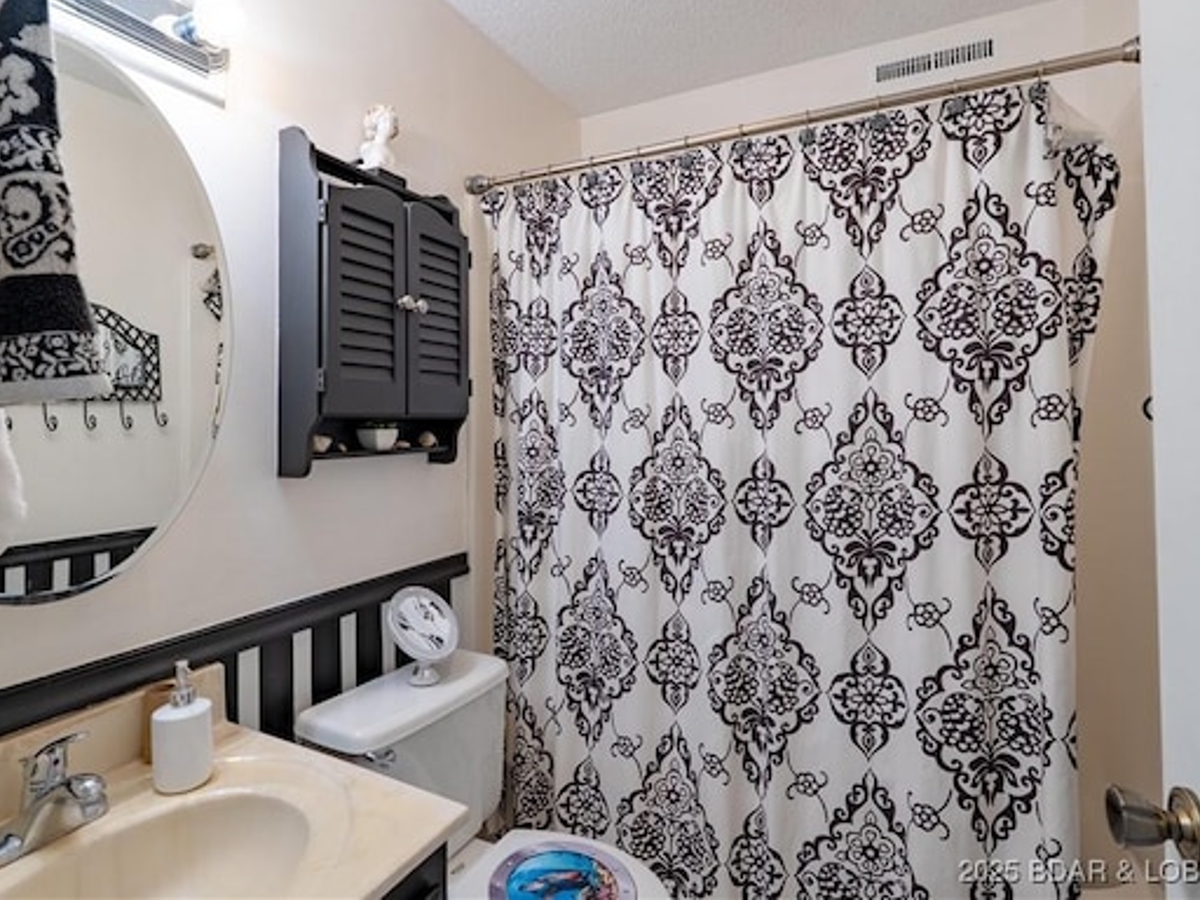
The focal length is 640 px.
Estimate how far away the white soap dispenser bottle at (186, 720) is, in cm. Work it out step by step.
Endpoints: (179, 660), (183, 793)
True span ≈ 18.8 cm
Apparent span = √((183 - 179)² + (793 - 660)²) = 133 px
Depth = focal length · true span / apparent span = 640 · 18.8 / 133 = 90.5 cm
